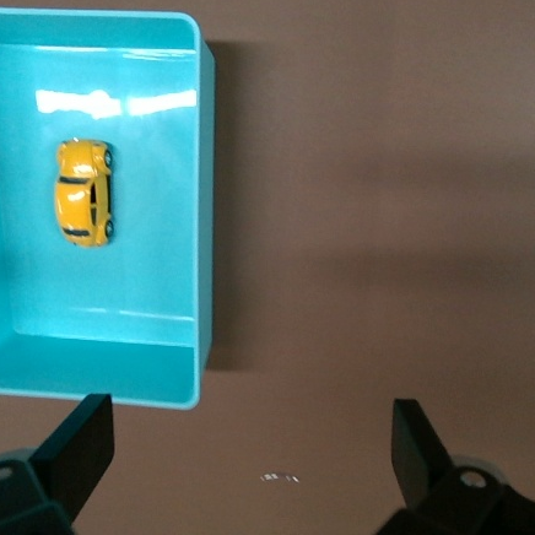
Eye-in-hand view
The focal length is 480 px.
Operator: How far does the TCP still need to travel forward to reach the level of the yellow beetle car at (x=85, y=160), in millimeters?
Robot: about 288 millimeters
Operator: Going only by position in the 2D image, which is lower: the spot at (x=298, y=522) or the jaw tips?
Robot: the spot at (x=298, y=522)
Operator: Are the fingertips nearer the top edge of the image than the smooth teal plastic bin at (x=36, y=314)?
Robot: no
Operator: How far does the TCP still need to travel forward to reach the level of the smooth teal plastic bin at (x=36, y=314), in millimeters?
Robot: about 346 millimeters
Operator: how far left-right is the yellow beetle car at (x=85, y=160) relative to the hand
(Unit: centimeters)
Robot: left: 17 centimeters
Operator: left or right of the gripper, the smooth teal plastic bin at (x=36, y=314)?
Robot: left
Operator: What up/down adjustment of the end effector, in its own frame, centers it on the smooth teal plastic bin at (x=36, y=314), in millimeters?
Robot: down: 43 millimeters
